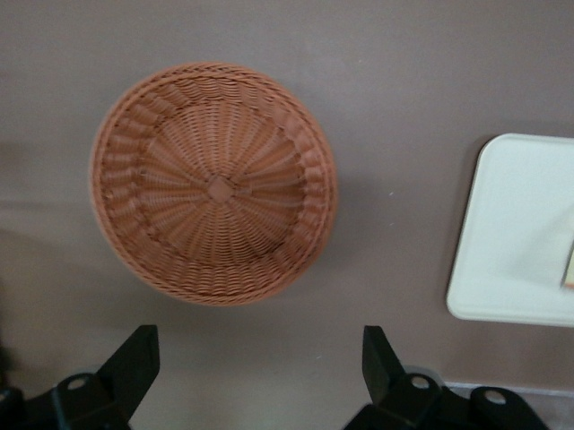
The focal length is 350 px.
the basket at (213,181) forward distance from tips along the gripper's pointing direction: 12 inches
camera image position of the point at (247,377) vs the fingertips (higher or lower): lower
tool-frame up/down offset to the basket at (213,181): up 2 inches
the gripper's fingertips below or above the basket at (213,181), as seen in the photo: below
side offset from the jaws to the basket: left 3 inches
